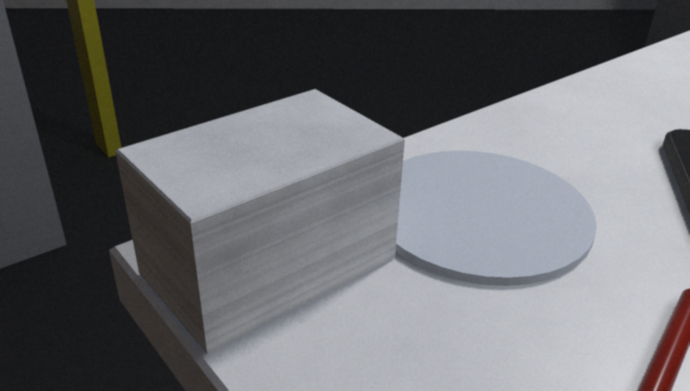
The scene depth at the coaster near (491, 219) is 0.27 m.
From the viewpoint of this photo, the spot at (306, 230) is 0.21 m away.
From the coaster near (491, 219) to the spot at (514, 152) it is 0.07 m.
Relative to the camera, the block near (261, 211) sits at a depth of 0.20 m.
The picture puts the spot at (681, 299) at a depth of 0.23 m.
